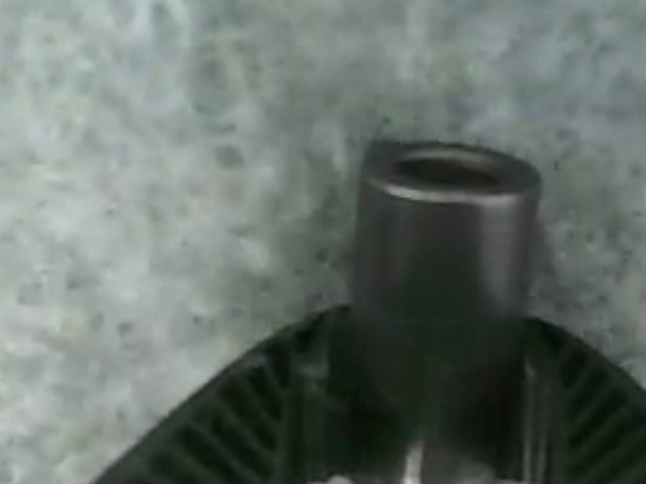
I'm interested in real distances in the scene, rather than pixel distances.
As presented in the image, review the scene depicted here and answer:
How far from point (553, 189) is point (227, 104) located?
0.119 ft

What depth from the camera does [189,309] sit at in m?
0.128

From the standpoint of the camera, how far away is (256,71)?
117mm

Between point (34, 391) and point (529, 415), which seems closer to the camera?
point (529, 415)

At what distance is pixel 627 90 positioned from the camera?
111 mm

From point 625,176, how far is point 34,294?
68 mm

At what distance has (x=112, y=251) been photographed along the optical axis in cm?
12.7

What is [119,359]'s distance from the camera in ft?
0.431

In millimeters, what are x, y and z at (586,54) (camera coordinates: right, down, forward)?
(27, -20, 110)

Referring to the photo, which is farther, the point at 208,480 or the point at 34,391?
the point at 34,391

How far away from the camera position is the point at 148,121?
0.122 m

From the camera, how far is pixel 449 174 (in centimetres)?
10.9

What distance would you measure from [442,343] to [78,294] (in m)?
0.046

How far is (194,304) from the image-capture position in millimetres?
128

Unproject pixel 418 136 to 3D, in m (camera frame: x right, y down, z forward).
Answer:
(0.010, -0.011, 0.116)

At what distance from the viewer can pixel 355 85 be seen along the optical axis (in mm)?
116

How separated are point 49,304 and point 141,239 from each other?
0.045 ft

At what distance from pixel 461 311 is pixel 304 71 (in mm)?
31

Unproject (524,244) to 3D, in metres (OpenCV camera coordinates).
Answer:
(0.020, 0.000, 0.106)

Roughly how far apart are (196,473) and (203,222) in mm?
32
